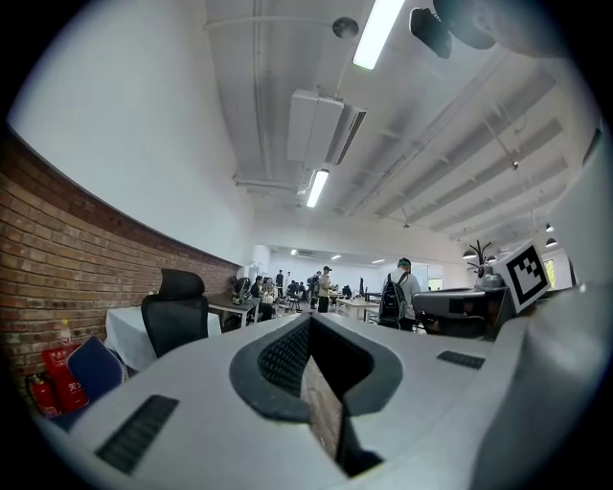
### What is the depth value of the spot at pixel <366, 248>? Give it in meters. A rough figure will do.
About 4.27 meters

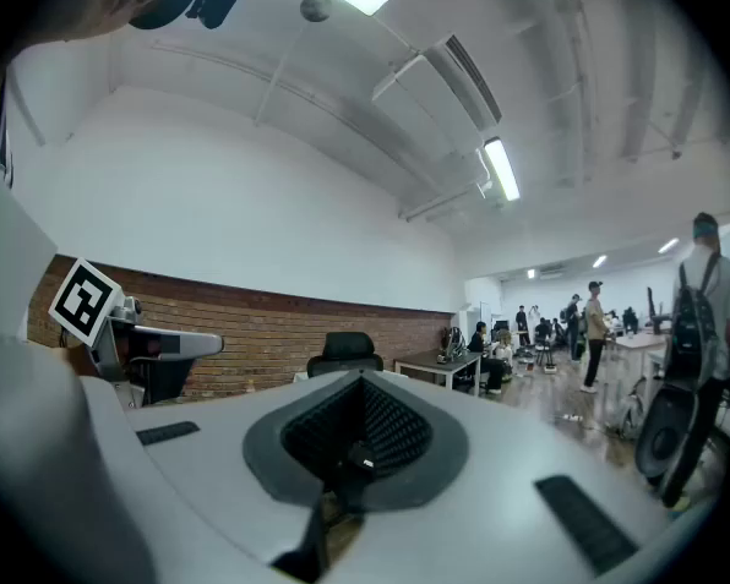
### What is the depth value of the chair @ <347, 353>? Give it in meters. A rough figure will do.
About 1.14 meters

